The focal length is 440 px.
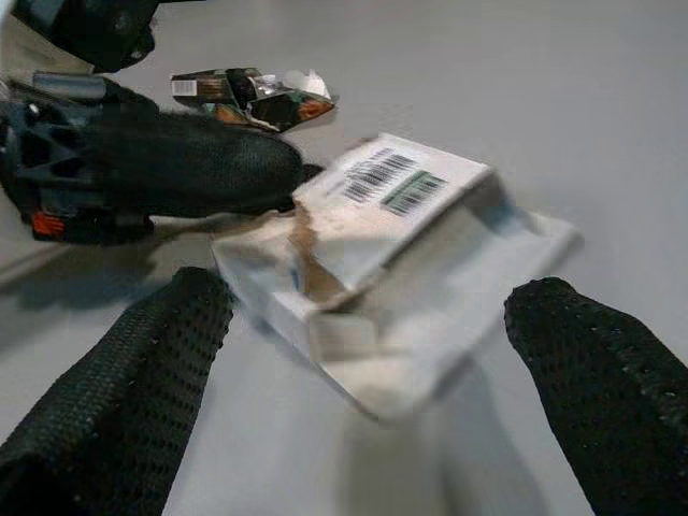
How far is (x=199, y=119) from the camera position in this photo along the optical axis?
0.418 feet

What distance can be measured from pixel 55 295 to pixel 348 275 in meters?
0.16

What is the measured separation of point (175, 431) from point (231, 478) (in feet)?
0.21

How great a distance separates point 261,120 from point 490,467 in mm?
255

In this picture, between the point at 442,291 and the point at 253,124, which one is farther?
the point at 253,124

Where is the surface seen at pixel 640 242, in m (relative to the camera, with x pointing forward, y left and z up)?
(0.162, -0.109, 0.005)

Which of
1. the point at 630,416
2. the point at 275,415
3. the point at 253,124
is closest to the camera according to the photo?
the point at 630,416

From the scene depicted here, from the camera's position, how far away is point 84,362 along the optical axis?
65 millimetres

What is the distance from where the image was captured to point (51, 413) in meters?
0.06

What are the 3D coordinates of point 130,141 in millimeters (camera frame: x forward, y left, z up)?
(124, 61, 32)

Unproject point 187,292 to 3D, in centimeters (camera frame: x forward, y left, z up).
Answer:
(8.5, 3.1, -0.7)

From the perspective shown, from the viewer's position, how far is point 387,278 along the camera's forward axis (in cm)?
17.5

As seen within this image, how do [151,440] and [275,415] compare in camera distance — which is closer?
[151,440]

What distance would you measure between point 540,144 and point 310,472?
0.19 meters

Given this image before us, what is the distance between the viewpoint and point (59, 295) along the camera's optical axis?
21.3 cm

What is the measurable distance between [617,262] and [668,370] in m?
0.11

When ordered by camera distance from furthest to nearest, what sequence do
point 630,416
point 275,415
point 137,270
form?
point 137,270, point 275,415, point 630,416

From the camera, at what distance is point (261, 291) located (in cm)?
15.9

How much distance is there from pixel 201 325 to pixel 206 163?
0.06m

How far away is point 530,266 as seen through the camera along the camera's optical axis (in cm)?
16.5

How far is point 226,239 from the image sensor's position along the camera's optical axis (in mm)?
183

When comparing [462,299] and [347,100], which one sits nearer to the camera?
[462,299]

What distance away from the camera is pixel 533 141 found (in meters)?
0.23
